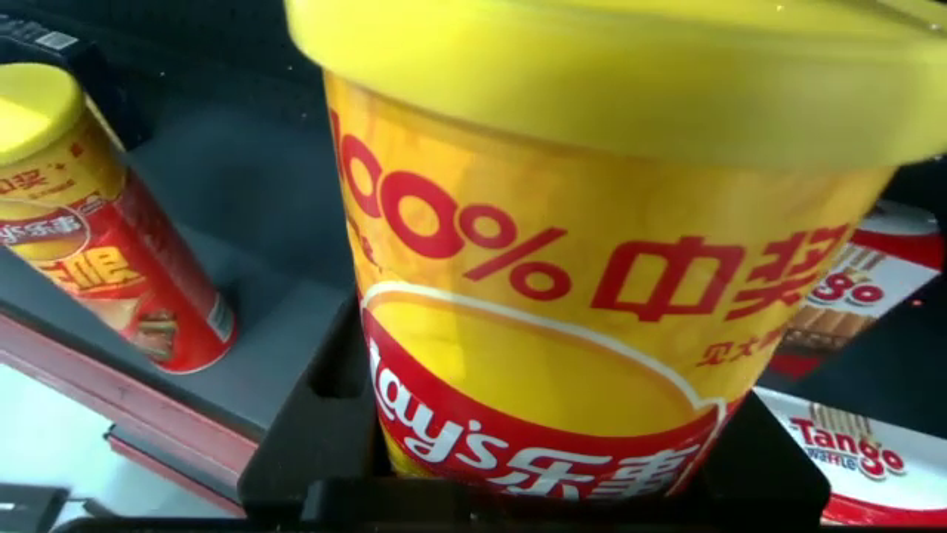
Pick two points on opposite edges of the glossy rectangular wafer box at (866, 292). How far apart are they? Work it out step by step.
True size ≈ 13.0 cm
Opposite edges: (806, 375), (926, 212)
Size in pixels = √((926 − 806)² + (375 − 212)²) = 202 px
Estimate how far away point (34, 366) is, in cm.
40.7
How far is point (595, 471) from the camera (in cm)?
6.7
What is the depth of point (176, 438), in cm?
37.3
